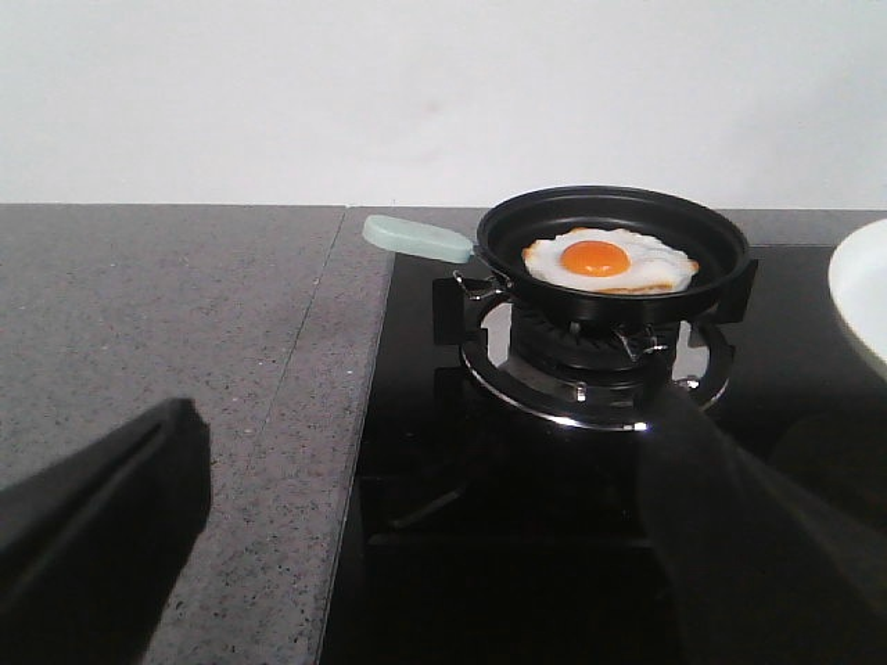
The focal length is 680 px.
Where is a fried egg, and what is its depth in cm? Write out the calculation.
Position in the image: (584, 259)
Endpoints: (522, 256), (697, 265)
Span in pixels = √((697 - 522)² + (265 - 256)²) = 175 px
Physical span ≈ 10.8 cm
Depth = focal length × physical span / span in pixels = 680 × 10.8 / 175 = 42.0 cm
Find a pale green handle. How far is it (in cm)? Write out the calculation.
Position in the image: (405, 236)
Endpoints: (363, 228), (473, 250)
Span in pixels = √((473 - 363)² + (250 - 228)²) = 112 px
Physical span ≈ 6.3 cm
Depth = focal length × physical span / span in pixels = 680 × 6.3 / 112 = 38.2 cm
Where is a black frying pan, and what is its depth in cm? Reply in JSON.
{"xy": [695, 229], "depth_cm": 46.2}
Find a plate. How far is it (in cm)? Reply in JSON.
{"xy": [857, 266], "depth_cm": 37.3}
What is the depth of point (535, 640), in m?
0.28
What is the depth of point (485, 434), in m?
0.39
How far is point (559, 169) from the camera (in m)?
0.69
